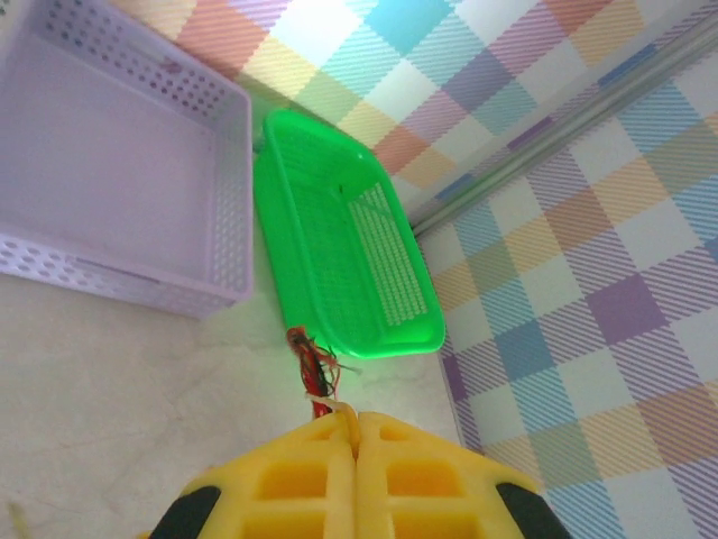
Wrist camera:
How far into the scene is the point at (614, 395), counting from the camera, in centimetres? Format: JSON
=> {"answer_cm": 66.0}
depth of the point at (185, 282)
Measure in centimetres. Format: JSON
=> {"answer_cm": 40.0}
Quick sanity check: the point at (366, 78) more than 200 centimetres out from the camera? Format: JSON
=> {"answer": false}
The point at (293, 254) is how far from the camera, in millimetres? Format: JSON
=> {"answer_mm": 525}
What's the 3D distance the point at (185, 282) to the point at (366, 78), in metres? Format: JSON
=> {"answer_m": 0.425}
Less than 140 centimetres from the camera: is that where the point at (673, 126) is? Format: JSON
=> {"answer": true}
